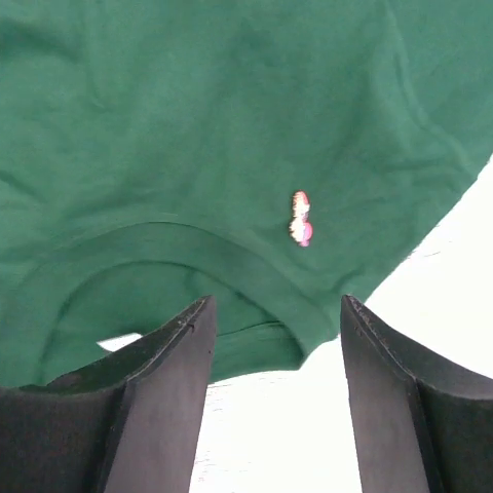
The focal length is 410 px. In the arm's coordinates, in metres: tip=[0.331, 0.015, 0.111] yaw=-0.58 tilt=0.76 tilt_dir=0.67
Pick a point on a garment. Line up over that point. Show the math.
Garment: pixel (138, 141)
Where the gripper would land: (233, 258)
Gap right in the image: about -0.051 m
Gap up in the image: about 0.066 m
Image right, in the arm's axes = (cos(yaw), sin(yaw)) = (cos(-0.58), sin(-0.58)) = (0.836, -0.548)
Image up, in the arm's axes = (-sin(yaw), cos(yaw)) = (0.548, 0.836)
Move = gap right * image right + gap up * image up = -0.051 * (0.836, -0.548) + 0.066 * (0.548, 0.836) = (-0.006, 0.083) m
Goal = tip + move = (0.331, 0.015) + (-0.006, 0.083) = (0.325, 0.098) m
Distance to move = sqrt((-0.006)^2 + 0.083^2) = 0.083 m
Lined up before moving (within 0.02 m)? 0.083 >= 0.02, so no
